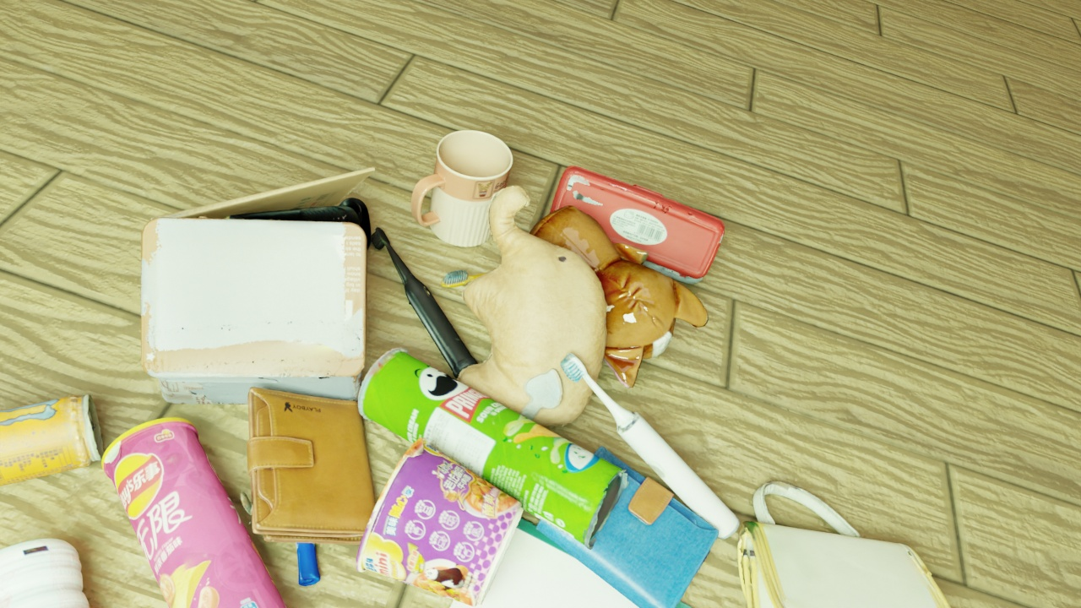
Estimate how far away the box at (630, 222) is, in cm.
93.3
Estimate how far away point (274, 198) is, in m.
0.768
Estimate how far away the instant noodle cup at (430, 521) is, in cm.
60.0
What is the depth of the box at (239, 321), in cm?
67.1
